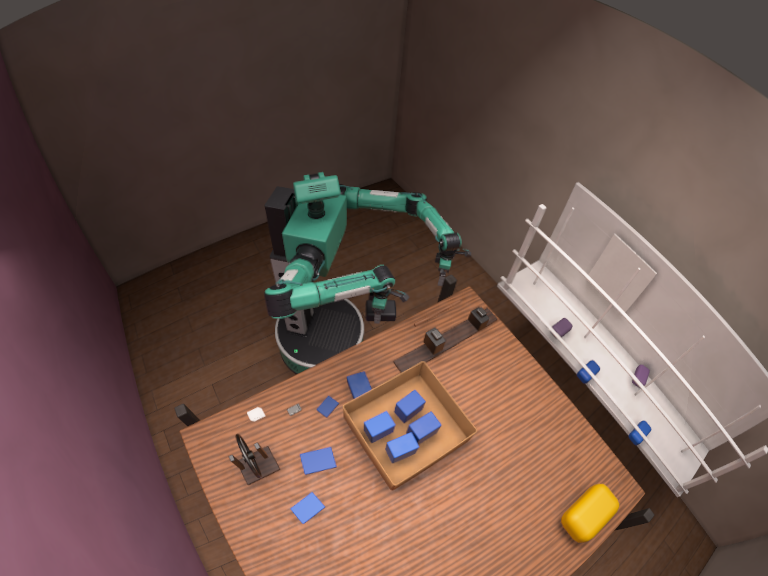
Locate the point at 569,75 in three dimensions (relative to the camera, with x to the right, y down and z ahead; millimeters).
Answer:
(1020, -1169, 1800)

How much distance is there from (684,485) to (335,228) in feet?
7.062

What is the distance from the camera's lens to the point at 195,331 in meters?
2.710

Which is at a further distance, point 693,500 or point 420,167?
point 420,167

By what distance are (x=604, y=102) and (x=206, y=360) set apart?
9.715 ft

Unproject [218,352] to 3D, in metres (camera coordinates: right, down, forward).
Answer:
(-1.174, 0.458, 2.623)

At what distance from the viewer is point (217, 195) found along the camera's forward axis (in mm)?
2950

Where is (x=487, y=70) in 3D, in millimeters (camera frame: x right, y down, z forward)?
(682, -1433, 2283)

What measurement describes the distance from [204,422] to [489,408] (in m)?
1.324

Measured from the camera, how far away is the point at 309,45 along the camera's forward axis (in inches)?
96.43

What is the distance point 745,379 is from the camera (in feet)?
4.264

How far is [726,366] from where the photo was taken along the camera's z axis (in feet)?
4.561

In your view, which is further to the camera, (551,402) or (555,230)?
(555,230)

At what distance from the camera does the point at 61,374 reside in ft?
4.349

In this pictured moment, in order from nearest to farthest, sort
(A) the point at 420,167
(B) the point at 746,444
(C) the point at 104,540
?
1. (C) the point at 104,540
2. (B) the point at 746,444
3. (A) the point at 420,167

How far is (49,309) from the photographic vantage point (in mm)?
1434

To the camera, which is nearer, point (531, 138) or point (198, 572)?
point (198, 572)

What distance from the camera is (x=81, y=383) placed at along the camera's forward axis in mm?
1502

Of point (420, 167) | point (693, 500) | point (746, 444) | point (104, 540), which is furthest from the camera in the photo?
point (420, 167)

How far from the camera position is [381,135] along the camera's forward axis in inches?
136.93

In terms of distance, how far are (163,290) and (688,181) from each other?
3.624m

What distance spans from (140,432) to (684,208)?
3.298 meters

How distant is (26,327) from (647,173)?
116.37 inches
